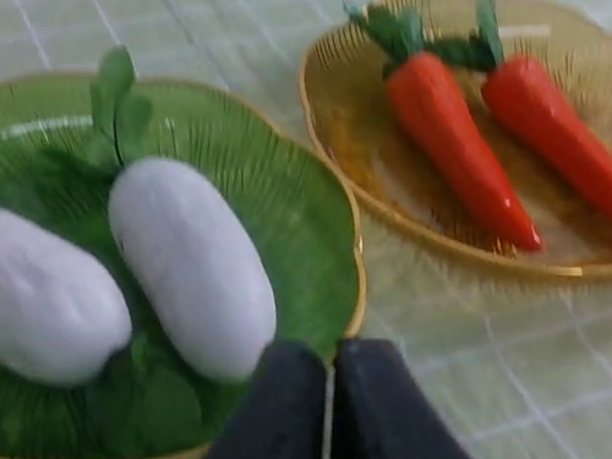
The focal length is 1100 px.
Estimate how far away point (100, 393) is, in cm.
46.3
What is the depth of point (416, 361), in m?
0.519
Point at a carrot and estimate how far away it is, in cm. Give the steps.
Position in the image: (427, 99)
Opposite edges: (418, 142), (470, 114)
Apparent size = √((470 − 418)² + (142 − 114)²) = 59 px
Real size ≈ 3.3 cm
Depth = focal length × real size ÷ apparent size = 1100 × 3.3 ÷ 59 = 61.5 cm
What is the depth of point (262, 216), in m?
0.567
